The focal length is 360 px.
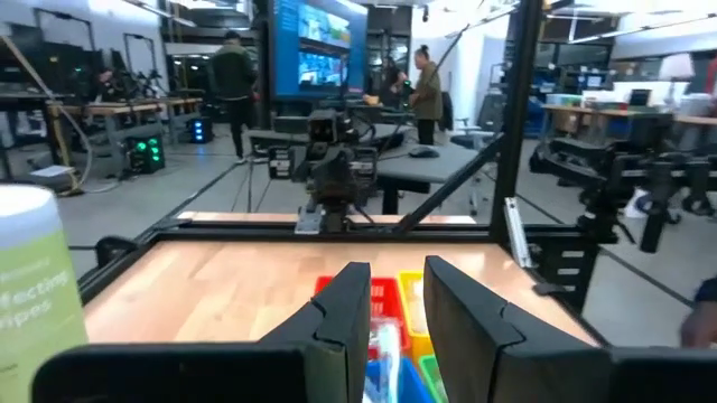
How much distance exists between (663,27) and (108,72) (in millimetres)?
6272

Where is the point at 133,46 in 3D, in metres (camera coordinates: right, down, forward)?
(-2.865, -2.002, 4.515)

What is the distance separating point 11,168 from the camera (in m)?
3.414

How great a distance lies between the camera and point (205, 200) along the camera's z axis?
297.3 cm

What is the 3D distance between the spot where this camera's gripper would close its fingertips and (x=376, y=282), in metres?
0.429

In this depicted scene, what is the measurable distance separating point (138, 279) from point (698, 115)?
13.148 feet

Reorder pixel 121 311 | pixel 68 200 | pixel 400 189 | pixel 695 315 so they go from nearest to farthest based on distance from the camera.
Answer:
pixel 121 311 < pixel 695 315 < pixel 400 189 < pixel 68 200

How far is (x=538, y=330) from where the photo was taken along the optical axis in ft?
0.206

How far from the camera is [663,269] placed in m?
2.272

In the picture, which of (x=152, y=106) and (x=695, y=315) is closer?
(x=695, y=315)

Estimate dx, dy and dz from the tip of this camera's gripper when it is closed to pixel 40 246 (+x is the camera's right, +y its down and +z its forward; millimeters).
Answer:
(-291, 17, 204)

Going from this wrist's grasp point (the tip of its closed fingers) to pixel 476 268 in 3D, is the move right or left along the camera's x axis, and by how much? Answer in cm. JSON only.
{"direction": "right", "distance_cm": 20.8}

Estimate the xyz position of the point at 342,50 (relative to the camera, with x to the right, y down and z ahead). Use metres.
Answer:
(-0.080, -0.639, 1.496)

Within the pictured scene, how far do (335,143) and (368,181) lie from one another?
0.280ft

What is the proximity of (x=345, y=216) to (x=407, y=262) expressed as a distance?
0.172 metres

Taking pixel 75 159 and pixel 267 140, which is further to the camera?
pixel 75 159

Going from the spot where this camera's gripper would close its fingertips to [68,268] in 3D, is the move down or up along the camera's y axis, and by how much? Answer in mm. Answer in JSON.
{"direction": "down", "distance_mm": 43}

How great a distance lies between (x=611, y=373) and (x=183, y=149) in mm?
5814

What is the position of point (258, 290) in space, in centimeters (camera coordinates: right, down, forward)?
(-16.9, 14.0, 59.4)

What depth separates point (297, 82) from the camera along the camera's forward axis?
1275 millimetres

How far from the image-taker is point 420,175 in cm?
108.3

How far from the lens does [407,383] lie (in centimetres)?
34.8

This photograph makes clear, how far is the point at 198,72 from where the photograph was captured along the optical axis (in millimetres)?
4931

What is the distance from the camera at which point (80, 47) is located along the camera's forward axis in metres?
3.628

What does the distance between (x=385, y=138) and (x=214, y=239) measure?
75.5cm

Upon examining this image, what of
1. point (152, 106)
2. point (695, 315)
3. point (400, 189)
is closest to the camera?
point (695, 315)

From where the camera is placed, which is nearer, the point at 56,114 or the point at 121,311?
the point at 121,311
